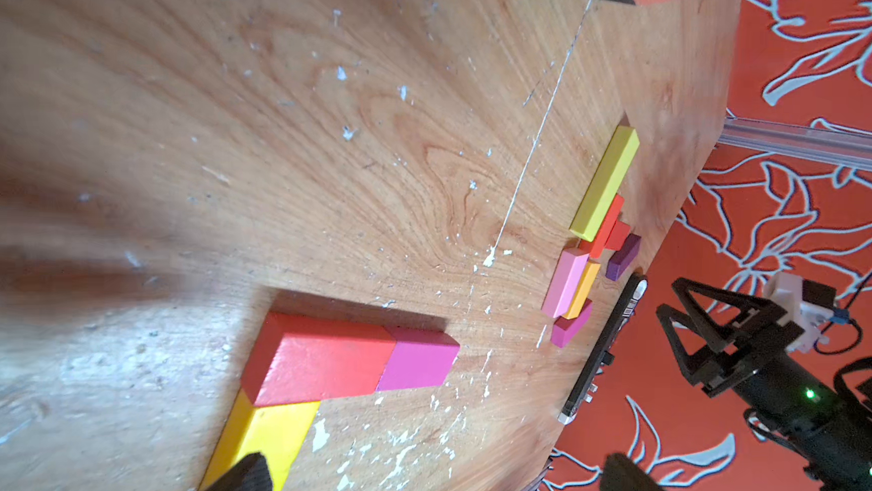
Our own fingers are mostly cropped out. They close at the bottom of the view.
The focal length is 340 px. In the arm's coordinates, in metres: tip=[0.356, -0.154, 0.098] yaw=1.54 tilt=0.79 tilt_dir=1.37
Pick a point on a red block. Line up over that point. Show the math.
Red block: pixel (314, 359)
Where the gripper would land: (317, 347)
Gap right in the picture ≈ -0.002 m
Gap up in the picture ≈ -0.006 m
Picture right, in the arm's axes = (cos(yaw), sin(yaw)) = (cos(1.54), sin(1.54)) = (0.031, 1.000)
Picture up, in the arm's axes = (-sin(yaw), cos(yaw)) = (-1.000, 0.031)
Move = gap right × picture right + gap up × picture up = -0.002 × (0.031, 1.000) + (-0.006) × (-1.000, 0.031) = (0.006, -0.002) m
Goal = tip + move = (0.356, -0.154) + (0.006, -0.002) = (0.362, -0.156) m
Distance to move = √(0.006² + (-0.002)²) = 0.006 m
Lined up to begin with (within 0.02 m)? 0.006 < 0.02, so yes
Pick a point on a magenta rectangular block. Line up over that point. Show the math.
Magenta rectangular block: pixel (574, 258)
Where the gripper would land: (317, 347)
Gap right in the picture ≈ 0.234 m
Gap up in the picture ≈ -0.061 m (measured in the arm's xy plane; from this camera angle, the point appears above the landing spot)
Picture right, in the arm's axes = (cos(yaw), sin(yaw)) = (cos(1.54), sin(1.54)) = (0.031, 1.000)
Picture up, in the arm's axes = (-sin(yaw), cos(yaw)) = (-1.000, 0.031)
Move = gap right × picture right + gap up × picture up = 0.234 × (0.031, 1.000) + (-0.061) × (-1.000, 0.031) = (0.068, 0.232) m
Goal = tip + move = (0.356, -0.154) + (0.068, 0.232) = (0.424, 0.078) m
Distance to move = √(0.068² + 0.232²) = 0.242 m
Lined up to begin with (within 0.02 m)? 0.242 ≥ 0.02, so no
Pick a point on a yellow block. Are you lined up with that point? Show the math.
Yellow block: pixel (625, 142)
Where the gripper would land: (317, 347)
Gap right in the picture ≈ 0.279 m
Gap up in the picture ≈ 0.024 m
Picture right, in the arm's axes = (cos(yaw), sin(yaw)) = (cos(1.54), sin(1.54)) = (0.031, 1.000)
Picture up, in the arm's axes = (-sin(yaw), cos(yaw)) = (-1.000, 0.031)
Move = gap right × picture right + gap up × picture up = 0.279 × (0.031, 1.000) + 0.024 × (-1.000, 0.031) = (-0.015, 0.280) m
Goal = tip + move = (0.356, -0.154) + (-0.015, 0.280) = (0.341, 0.126) m
Distance to move = √((-0.015)² + 0.280²) = 0.280 m
Lined up (within 0.02 m)? 0.280 ≥ 0.02, so no
